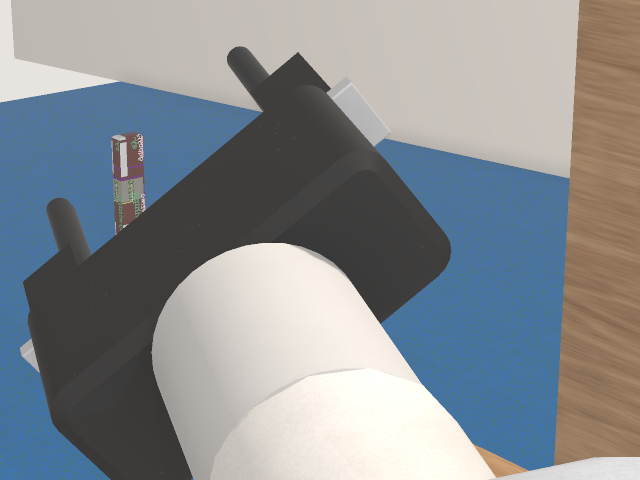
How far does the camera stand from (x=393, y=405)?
303 mm

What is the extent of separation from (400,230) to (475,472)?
0.352 ft

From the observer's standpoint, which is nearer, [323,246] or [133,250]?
[323,246]

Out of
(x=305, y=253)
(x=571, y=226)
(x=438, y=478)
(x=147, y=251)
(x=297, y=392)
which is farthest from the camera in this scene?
(x=571, y=226)

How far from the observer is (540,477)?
269mm

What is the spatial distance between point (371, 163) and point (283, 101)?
5.1 cm

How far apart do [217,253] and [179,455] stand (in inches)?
2.07

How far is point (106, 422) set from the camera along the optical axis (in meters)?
0.386

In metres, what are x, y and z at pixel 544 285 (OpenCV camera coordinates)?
(0.456, 0.092, 3.226)

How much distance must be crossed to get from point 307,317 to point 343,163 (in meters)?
0.053

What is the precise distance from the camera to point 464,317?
306.1cm

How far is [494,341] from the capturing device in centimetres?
294.8

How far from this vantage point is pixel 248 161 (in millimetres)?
408

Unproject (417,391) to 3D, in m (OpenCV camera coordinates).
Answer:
(0.019, 0.030, 0.316)

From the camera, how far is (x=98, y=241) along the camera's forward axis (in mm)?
3482

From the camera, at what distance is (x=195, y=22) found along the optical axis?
4638 millimetres

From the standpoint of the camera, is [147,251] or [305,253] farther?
[147,251]

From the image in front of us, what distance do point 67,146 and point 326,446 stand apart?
3.983 meters

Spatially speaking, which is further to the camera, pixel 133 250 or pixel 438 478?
pixel 133 250

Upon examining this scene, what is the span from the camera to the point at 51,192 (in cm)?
382.2

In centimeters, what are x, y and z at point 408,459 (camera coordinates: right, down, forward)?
(1.6, 3.9, 28.5)

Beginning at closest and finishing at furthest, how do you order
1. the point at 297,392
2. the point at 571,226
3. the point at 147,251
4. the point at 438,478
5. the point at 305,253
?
1. the point at 438,478
2. the point at 297,392
3. the point at 305,253
4. the point at 147,251
5. the point at 571,226

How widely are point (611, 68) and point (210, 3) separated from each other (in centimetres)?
376.7
